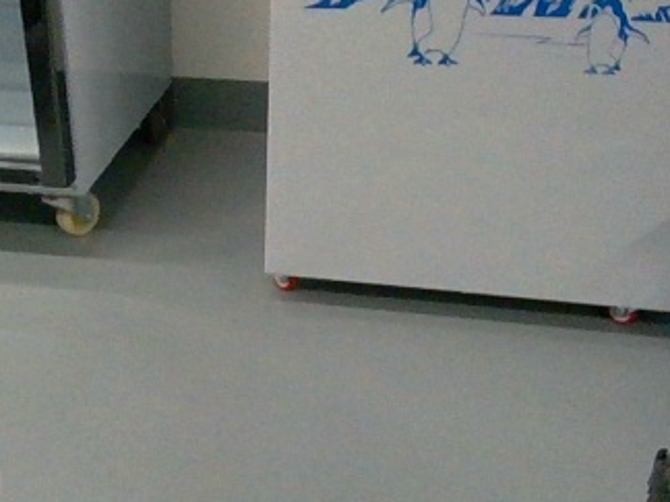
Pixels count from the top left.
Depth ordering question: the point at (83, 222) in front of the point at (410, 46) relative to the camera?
Nope

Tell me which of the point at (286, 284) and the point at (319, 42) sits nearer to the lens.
The point at (319, 42)

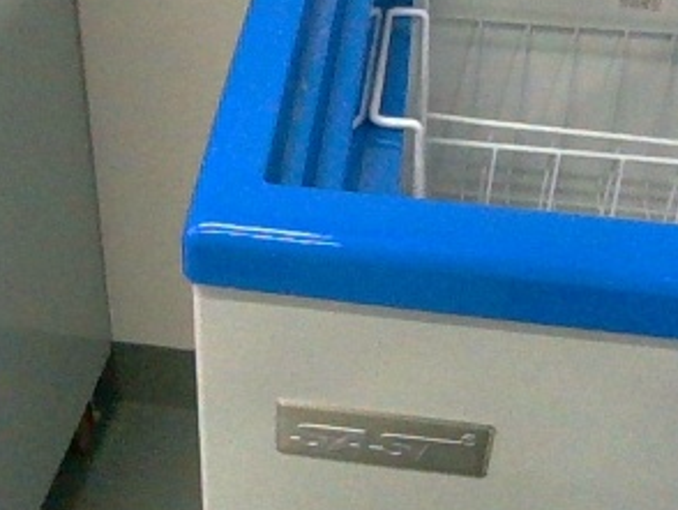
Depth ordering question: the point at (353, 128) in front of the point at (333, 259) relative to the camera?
Nope

